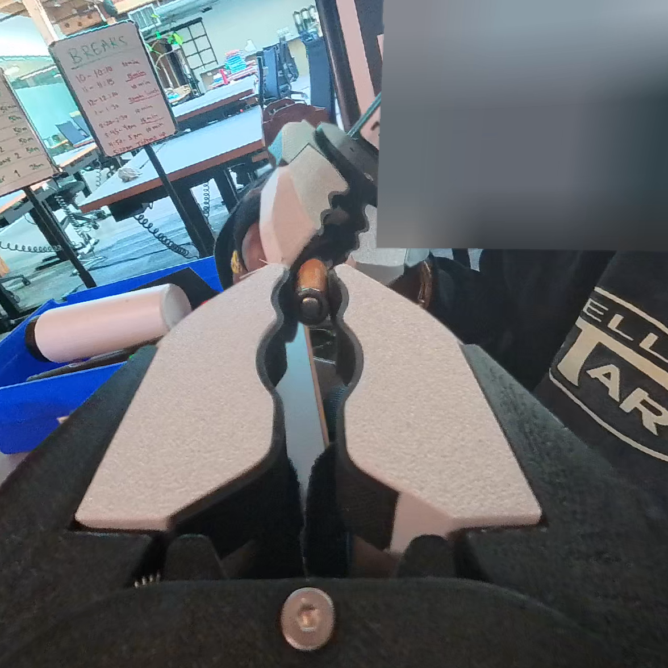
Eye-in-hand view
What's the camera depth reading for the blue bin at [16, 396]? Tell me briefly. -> Looks like 461 mm.
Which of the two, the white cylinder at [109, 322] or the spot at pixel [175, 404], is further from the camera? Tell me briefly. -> The white cylinder at [109, 322] is the more distant one.
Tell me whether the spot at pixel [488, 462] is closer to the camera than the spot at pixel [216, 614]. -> No
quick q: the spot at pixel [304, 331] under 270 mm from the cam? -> No
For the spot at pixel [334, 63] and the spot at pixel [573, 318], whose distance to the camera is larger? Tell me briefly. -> The spot at pixel [334, 63] is more distant.
